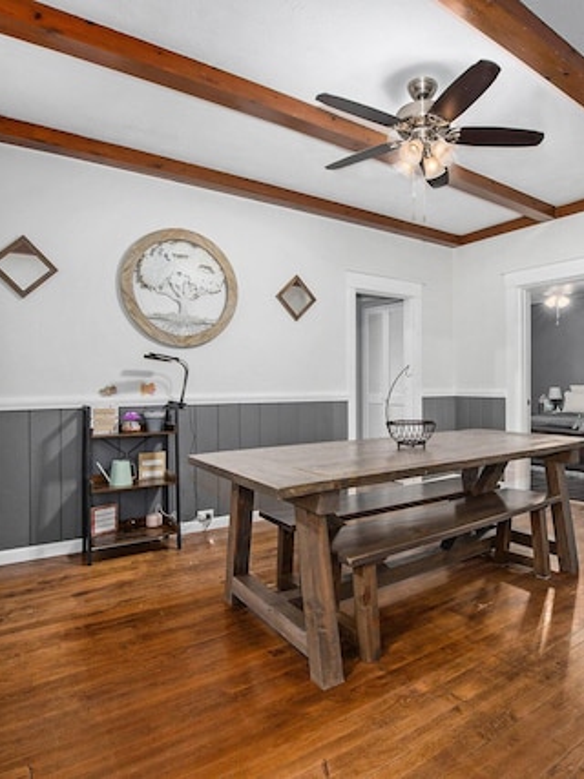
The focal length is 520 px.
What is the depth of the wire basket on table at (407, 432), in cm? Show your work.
Endpoints: (386, 430), (436, 427)
Physical size ≈ 24.6 cm
Size in pixels = √((436 - 386)² + (430 - 427)²) = 50 px
Distance from the camera = focal length × physical size / size in pixels = 520 × 24.6 / 50 = 255.8 cm
